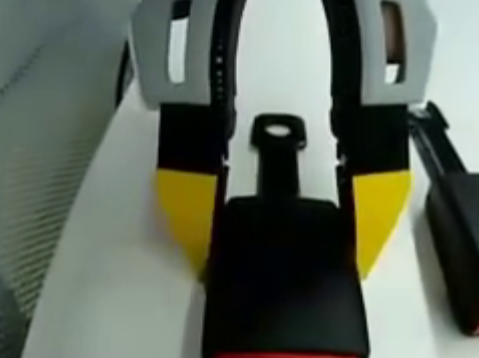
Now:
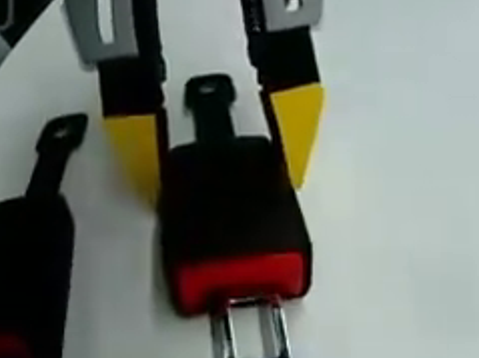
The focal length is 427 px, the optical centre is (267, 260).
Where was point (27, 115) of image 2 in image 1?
hidden
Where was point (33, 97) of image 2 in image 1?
hidden
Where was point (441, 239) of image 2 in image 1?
out of view
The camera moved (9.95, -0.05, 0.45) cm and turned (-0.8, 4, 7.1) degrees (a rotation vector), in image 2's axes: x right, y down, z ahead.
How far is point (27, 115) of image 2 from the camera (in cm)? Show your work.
Same point in image 1: hidden, so can't triangulate
Estimated depth ≈ 23.9 cm
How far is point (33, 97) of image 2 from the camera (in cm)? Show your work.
Same point in image 1: hidden, so can't triangulate
Estimated depth ≈ 25.1 cm
